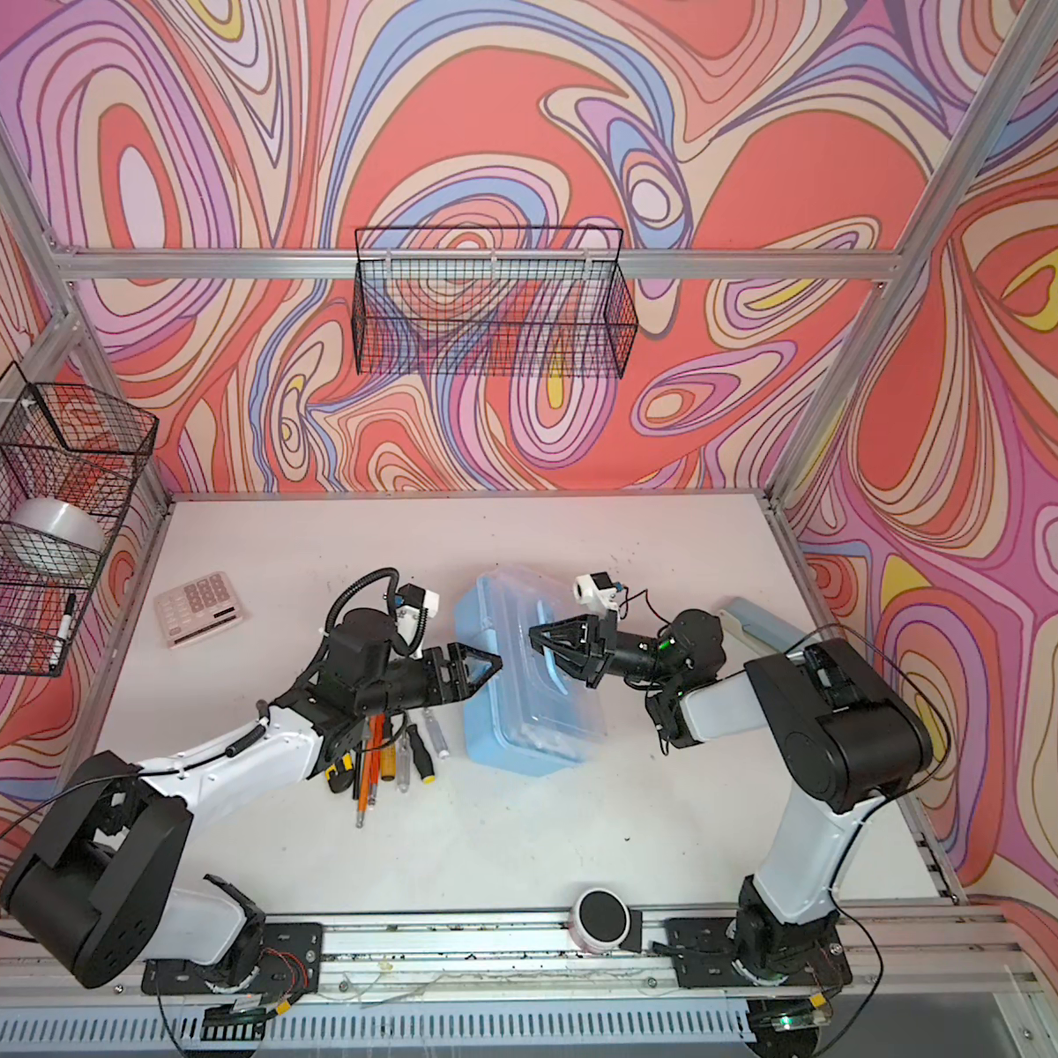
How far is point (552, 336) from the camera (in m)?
1.048
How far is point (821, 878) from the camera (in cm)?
59.6
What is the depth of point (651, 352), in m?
1.056
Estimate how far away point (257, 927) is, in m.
0.668
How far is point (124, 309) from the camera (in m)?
0.981
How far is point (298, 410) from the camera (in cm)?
113.9
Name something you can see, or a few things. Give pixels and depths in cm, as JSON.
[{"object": "white tape roll", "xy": [61, 542], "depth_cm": 71.3}, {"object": "round black white knob", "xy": [599, 922], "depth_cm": 72.7}]
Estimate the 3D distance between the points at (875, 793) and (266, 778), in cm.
52.0
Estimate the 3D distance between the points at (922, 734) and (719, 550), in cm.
67.5
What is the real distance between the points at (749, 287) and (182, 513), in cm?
105.1
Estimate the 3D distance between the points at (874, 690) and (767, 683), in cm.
8.3
